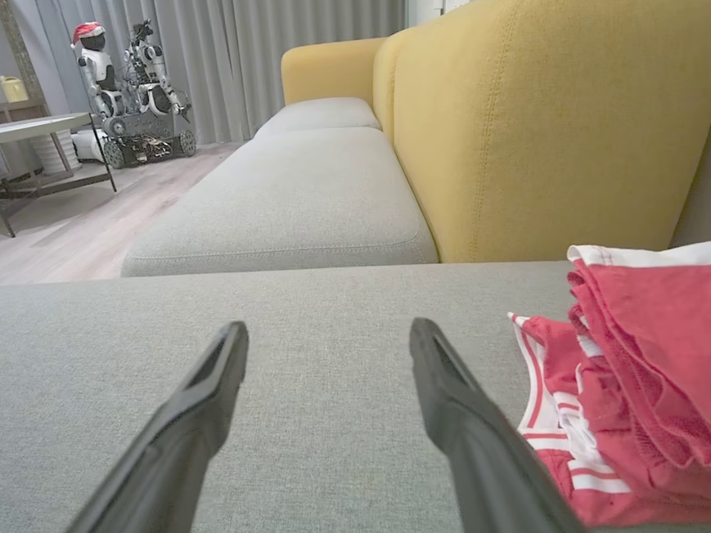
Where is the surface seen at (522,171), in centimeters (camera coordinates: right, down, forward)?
(21.4, -12.2, 54.8)

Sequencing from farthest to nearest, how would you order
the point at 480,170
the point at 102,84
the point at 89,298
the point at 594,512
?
the point at 102,84 > the point at 480,170 > the point at 89,298 > the point at 594,512

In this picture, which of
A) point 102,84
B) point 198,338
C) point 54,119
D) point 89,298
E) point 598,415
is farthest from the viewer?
point 102,84

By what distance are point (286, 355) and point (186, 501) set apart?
27.0cm

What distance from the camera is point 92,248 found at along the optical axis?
63.08 inches

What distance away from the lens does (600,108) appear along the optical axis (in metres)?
0.511

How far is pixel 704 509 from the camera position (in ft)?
0.669

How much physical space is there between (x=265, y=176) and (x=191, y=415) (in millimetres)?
910

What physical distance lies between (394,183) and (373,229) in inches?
9.93

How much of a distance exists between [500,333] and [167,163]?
327.9 centimetres

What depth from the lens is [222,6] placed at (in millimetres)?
3320

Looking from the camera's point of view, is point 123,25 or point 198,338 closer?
point 198,338

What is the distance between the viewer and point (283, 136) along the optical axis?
1419 millimetres

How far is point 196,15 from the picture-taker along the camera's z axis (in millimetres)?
3329

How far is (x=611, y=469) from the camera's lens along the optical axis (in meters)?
0.228

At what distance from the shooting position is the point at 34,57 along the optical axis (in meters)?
3.023

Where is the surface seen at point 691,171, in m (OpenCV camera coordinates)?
(0.434, -0.123, 0.554)

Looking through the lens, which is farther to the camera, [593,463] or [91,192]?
[91,192]

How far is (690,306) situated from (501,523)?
241 millimetres

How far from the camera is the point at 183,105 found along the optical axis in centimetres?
324.5

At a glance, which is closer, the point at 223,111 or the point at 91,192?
the point at 91,192

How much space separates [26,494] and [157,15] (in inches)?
159.51

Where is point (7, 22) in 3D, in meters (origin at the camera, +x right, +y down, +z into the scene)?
(-2.478, -1.760, 2.728)
